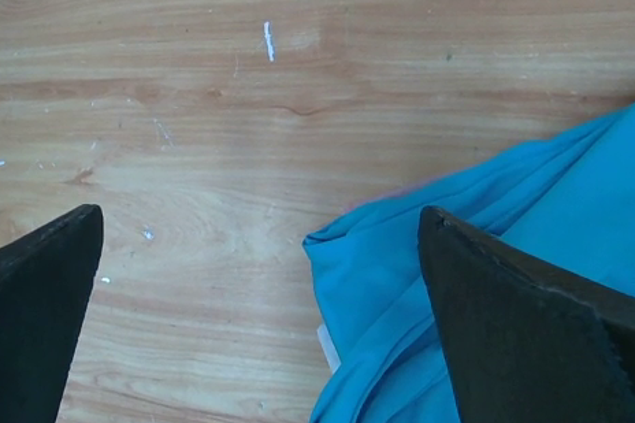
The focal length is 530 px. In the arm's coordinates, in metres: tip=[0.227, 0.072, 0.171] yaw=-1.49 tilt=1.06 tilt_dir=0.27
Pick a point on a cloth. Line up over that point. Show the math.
Cloth: at (602, 201)
Where the gripper would land: (332, 225)
Gap right in the image ≈ 0.120 m
Gap up in the image ≈ 0.009 m
Image right, in the arm's axes = (cos(yaw), sin(yaw)) = (cos(-1.49), sin(-1.49)) = (0.081, -0.997)
Image up, in the arm's axes = (-sin(yaw), cos(yaw)) = (0.997, 0.081)
Move = gap right × image right + gap up × image up = 0.120 × (0.081, -0.997) + 0.009 × (0.997, 0.081) = (0.019, -0.119) m
Target = tip + move = (0.227, 0.072) + (0.019, -0.119) = (0.246, -0.047) m
Distance to move = √(0.019² + (-0.119)²) = 0.121 m
Lined up to begin with (within 0.02 m)? 0.121 ≥ 0.02, so no
